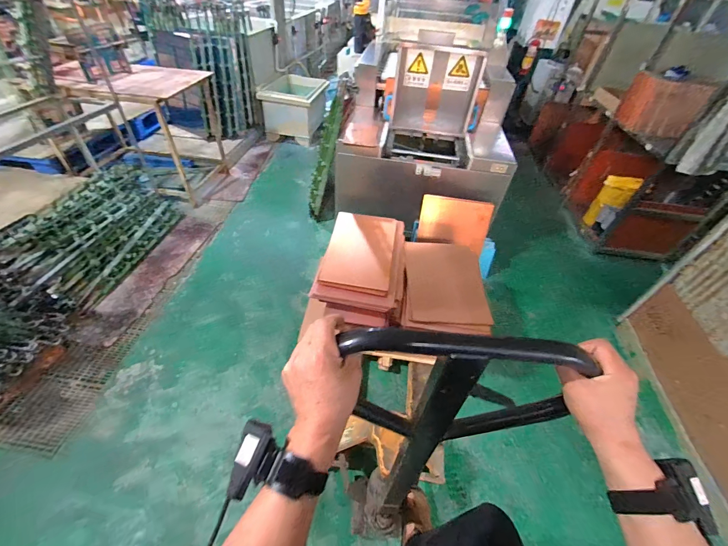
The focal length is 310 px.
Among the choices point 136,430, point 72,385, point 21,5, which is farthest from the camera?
point 21,5

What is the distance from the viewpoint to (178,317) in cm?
181.8

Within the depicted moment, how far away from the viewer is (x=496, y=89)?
222.5 centimetres

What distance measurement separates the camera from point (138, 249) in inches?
80.98

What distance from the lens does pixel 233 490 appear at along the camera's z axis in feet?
1.03

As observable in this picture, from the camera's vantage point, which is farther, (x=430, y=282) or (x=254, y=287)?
(x=254, y=287)

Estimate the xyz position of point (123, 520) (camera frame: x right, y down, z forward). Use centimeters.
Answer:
(-88.2, 90.7, 114.4)

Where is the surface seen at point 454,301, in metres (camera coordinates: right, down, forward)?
(0.461, 0.146, 1.594)

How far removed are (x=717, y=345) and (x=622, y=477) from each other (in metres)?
1.83

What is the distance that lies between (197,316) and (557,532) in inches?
78.62

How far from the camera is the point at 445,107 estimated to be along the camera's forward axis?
6.642 ft

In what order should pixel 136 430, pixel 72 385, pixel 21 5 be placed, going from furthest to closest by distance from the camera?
pixel 21 5
pixel 72 385
pixel 136 430

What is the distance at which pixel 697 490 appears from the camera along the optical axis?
358 millimetres

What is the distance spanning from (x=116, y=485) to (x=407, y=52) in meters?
2.52

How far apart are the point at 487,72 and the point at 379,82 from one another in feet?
2.73

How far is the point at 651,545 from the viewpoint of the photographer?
0.32 meters

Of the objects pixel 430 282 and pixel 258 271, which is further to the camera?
pixel 258 271

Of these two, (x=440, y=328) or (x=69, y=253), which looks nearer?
(x=440, y=328)

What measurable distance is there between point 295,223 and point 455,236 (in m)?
1.24

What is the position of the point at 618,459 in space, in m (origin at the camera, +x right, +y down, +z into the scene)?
(0.289, 0.211, 0.353)

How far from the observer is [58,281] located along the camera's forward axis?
5.784 ft

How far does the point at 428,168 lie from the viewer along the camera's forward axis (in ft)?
6.23

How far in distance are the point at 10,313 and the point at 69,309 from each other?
219 mm
